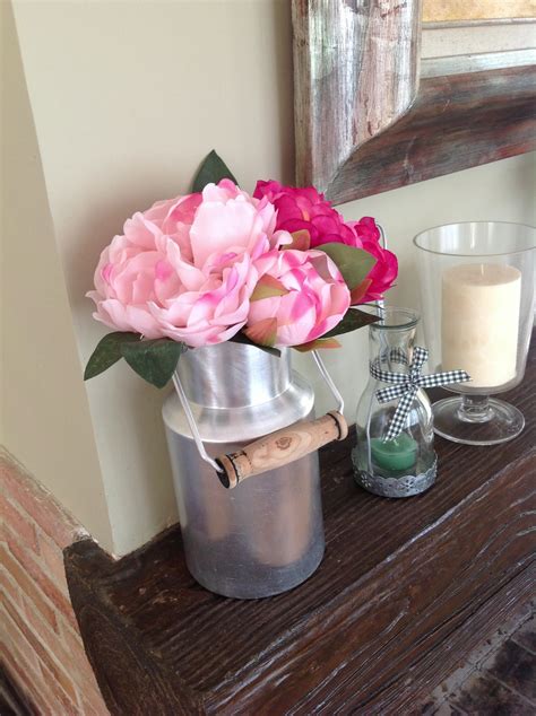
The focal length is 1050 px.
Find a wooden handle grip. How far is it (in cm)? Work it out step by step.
Position in the image: (282, 447)
Endpoints: (218, 474), (345, 420)
Size in pixels = √((345 - 218)² + (474 - 420)²) = 138 px
Physical size ≈ 10.0 cm
Distance from the camera = focal length · physical size / size in pixels = 1050 · 10.0 / 138 = 76.1 cm
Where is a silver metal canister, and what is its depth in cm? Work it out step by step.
Position in the image: (260, 505)
Endpoints: (226, 342), (260, 595)
Size in pixels = √((260 - 226)² + (595 - 342)²) = 255 px
Physical size ≈ 19.7 cm
Distance from the camera = focal length · physical size / size in pixels = 1050 · 19.7 / 255 = 81.1 cm
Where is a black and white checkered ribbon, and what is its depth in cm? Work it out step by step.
Position in the image: (409, 387)
Endpoints: (383, 438), (464, 370)
Size in pixels = √((464 - 383)² + (438 - 370)²) = 106 px
Physical size ≈ 9.1 cm
Distance from the camera = focal length · physical size / size in pixels = 1050 · 9.1 / 106 = 90.1 cm
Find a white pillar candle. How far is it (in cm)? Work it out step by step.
Position in the image: (481, 321)
Endpoints: (480, 263), (482, 386)
Size in pixels = √((482 - 480)² + (386 - 263)²) = 123 px
Physical size ≈ 11.5 cm
Distance from the camera = focal length · physical size / size in pixels = 1050 · 11.5 / 123 = 98.2 cm
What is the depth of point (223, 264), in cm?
70.6
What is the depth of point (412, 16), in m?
0.866
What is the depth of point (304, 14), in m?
0.825
